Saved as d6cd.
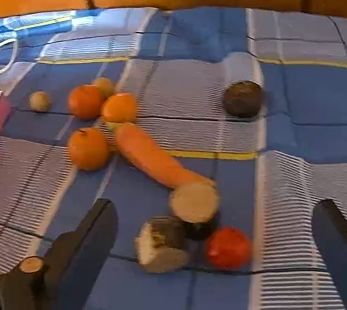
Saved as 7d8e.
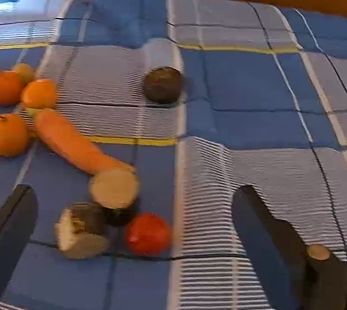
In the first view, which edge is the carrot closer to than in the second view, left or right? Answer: right
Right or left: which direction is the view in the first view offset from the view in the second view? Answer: left
